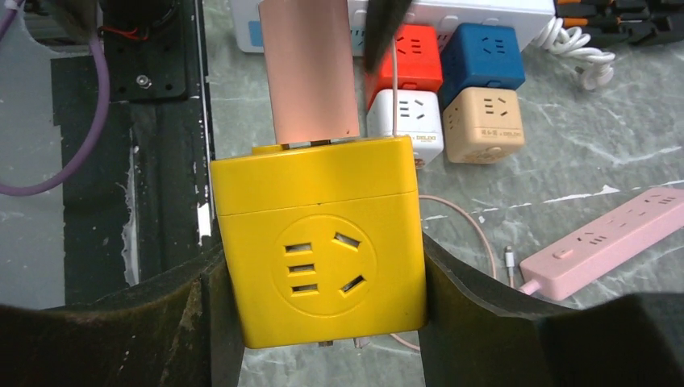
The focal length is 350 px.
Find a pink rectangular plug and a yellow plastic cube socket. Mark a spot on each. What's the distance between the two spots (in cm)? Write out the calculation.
Pink rectangular plug: at (561, 269), depth ~ 31.7 cm
Yellow plastic cube socket: at (317, 205), depth ~ 9.8 cm
Offset in the image plane ~ 21.4 cm
Depth offset = 31.7 - 9.8 = 21.9 cm
Total distance = sqrt(offset in the image plane**2 + depth offset**2) = sqrt(21.4**2 + 21.9**2) = 30.6 cm
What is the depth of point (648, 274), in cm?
38.0
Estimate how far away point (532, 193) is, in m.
0.376
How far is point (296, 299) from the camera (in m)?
0.103
